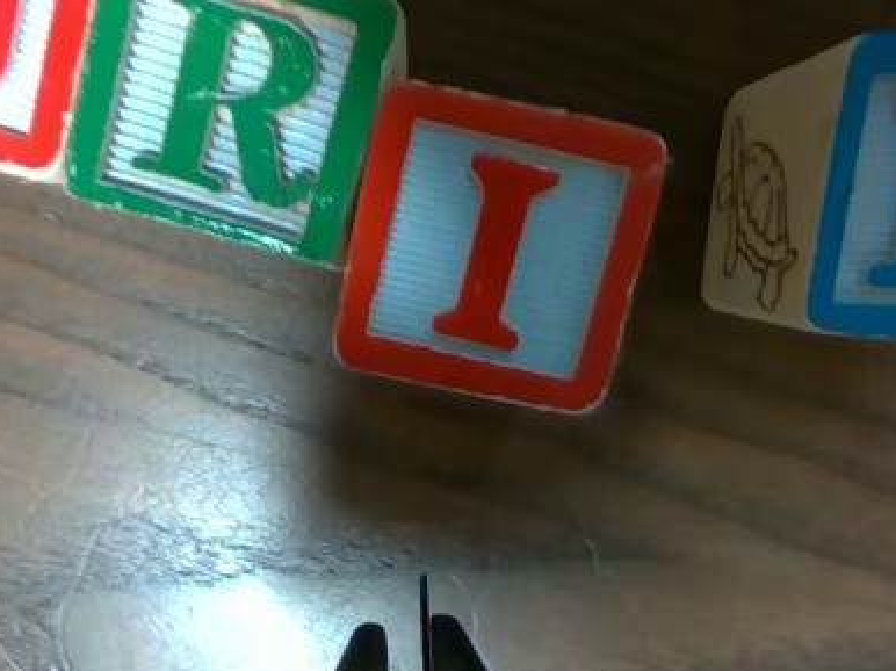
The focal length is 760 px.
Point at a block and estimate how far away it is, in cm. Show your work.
Position in the image: (514, 186)
Opposite edges: (469, 393), (528, 105)
Size in pixels = sqrt((528 - 469)^2 + (393 - 105)^2) = 294 px
True size ≈ 3.0 cm
Depth = focal length * true size / size in pixels = 760 * 3.0 / 294 = 7.8 cm
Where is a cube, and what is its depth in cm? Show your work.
Position in the image: (235, 82)
Opposite edges: (86, 75), (368, 134)
Size in pixels = sqrt((368 - 86)^2 + (134 - 75)^2) = 288 px
True size ≈ 2.9 cm
Depth = focal length * true size / size in pixels = 760 * 2.9 / 288 = 7.7 cm
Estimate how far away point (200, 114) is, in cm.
7.7
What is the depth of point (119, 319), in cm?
11.2
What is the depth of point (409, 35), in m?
0.102
